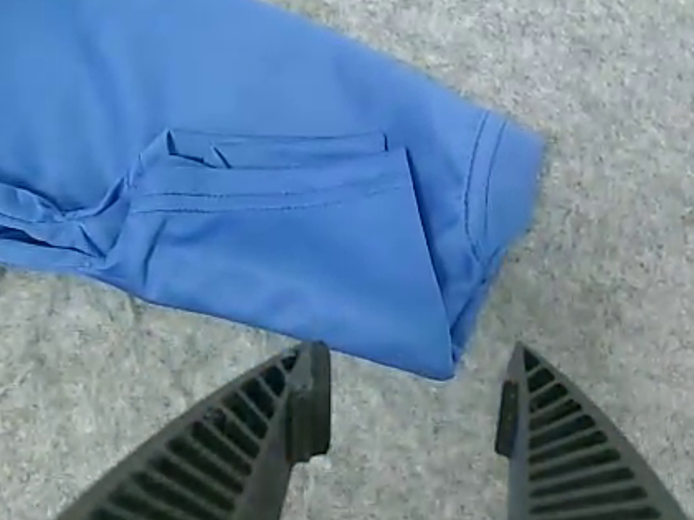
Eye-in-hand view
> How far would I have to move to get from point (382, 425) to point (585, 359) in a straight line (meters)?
0.092 m
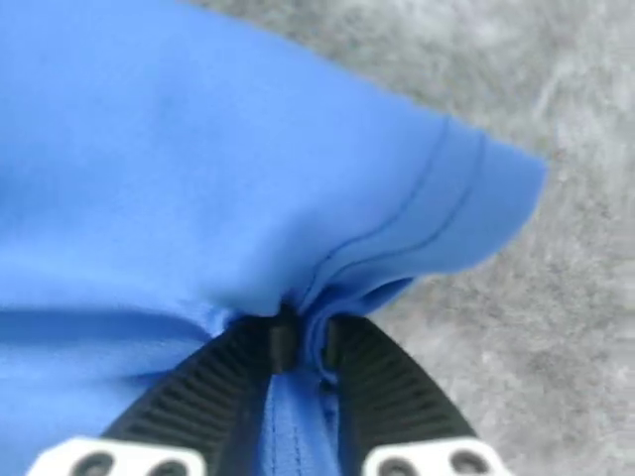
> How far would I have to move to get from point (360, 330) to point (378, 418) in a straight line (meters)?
0.031 m
